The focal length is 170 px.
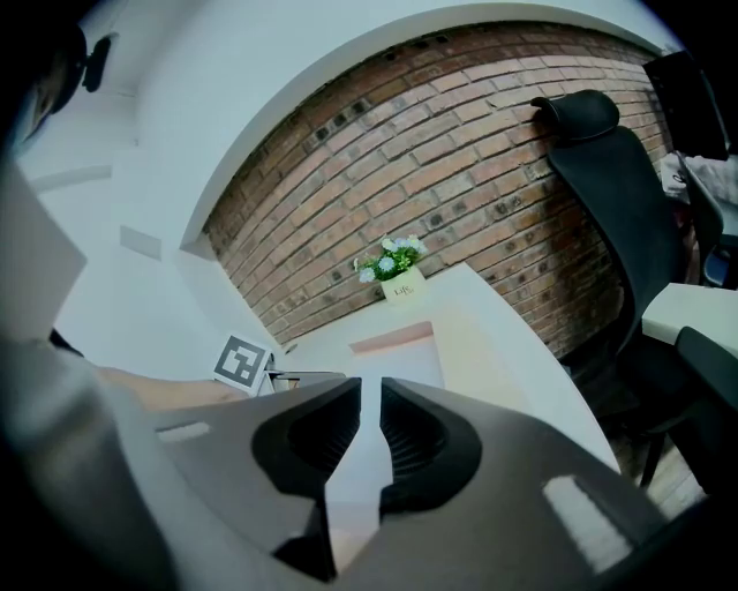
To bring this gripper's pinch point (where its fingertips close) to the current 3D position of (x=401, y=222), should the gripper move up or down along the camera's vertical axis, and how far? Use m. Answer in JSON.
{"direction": "up", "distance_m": 0.258}

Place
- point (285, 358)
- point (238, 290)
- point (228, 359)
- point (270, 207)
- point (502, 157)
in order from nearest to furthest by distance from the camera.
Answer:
point (228, 359)
point (502, 157)
point (270, 207)
point (285, 358)
point (238, 290)

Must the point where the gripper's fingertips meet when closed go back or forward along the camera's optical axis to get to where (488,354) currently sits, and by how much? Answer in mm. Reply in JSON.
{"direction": "forward", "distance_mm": 35}

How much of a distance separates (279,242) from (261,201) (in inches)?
6.76

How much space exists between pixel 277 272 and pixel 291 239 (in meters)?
0.156

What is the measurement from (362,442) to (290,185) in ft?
2.230

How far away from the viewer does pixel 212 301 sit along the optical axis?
2.002ft

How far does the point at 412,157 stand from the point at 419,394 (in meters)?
0.541

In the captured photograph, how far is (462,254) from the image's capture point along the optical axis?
481 mm

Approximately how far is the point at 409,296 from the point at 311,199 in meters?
0.426

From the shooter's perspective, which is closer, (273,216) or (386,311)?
(386,311)

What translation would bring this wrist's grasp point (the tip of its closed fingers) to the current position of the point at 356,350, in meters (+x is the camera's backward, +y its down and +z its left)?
(-0.241, 0.065, 0.024)

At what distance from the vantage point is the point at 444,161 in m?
0.390

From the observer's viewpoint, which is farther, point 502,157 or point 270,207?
point 270,207

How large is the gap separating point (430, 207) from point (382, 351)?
15.84 inches

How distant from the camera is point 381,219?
0.491m

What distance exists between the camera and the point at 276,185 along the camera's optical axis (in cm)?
50.0

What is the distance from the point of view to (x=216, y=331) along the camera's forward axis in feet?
1.906

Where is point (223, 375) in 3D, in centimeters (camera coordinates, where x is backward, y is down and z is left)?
(-15.6, 9.7, 17.4)

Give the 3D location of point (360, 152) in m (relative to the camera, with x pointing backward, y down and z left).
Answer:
(-0.422, -0.402, 0.033)

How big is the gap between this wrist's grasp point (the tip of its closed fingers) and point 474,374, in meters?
0.101

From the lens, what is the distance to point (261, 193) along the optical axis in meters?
0.519

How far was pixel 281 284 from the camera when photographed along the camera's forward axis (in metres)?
0.655

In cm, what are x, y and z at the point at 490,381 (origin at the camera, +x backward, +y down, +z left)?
(-11.8, 7.2, -9.7)

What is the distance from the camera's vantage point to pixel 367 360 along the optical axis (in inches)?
13.29

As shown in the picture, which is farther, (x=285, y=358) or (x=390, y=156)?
(x=285, y=358)

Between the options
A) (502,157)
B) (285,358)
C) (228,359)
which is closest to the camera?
(228,359)
